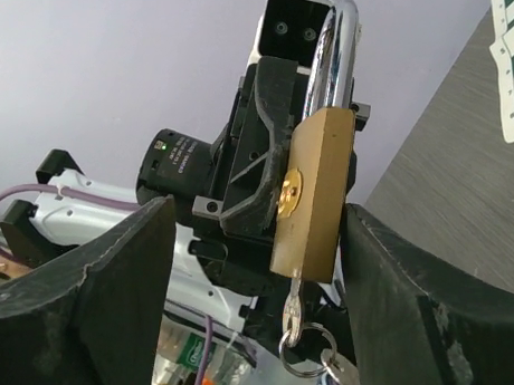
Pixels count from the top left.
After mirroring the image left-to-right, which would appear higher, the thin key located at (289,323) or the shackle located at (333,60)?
The shackle
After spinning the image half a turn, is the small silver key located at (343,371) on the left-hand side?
Yes
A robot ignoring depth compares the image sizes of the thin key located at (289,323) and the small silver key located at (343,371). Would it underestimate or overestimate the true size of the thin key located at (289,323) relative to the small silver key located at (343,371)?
Overestimate
